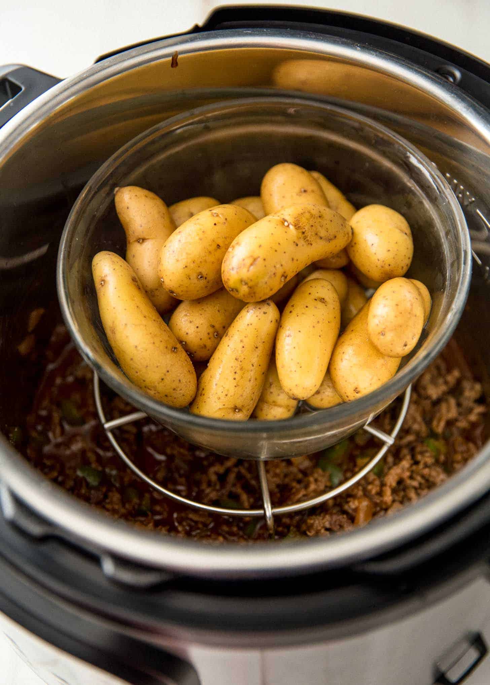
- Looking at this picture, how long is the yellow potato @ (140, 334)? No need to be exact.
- about 7 cm
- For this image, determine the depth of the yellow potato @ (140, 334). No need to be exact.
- about 37 cm
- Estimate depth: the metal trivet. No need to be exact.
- about 42 cm
